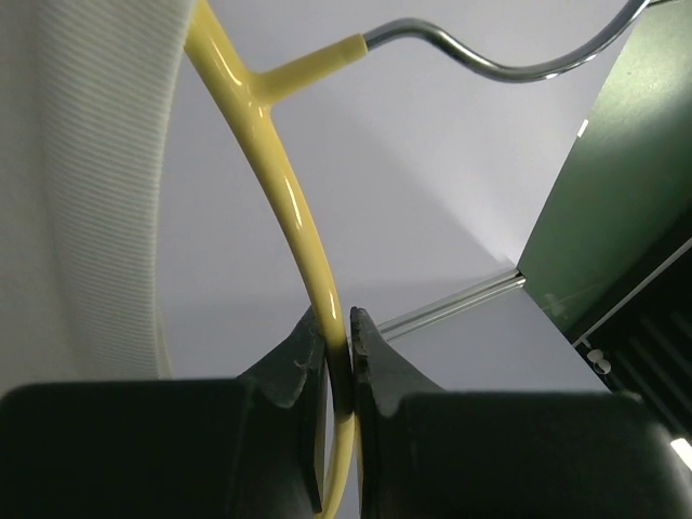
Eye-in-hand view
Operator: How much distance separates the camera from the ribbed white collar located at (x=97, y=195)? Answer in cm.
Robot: approx. 8.3 centimeters
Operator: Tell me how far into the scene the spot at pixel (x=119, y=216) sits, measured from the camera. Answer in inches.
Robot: approx. 3.4 inches
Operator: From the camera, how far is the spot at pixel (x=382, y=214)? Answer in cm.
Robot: approx. 55.2 centimeters
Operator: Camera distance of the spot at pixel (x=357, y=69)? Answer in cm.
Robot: approx. 36.6 centimeters
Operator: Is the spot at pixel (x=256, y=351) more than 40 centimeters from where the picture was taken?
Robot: yes
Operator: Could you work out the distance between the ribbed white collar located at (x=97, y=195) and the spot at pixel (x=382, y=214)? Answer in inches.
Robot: approx. 18.9 inches
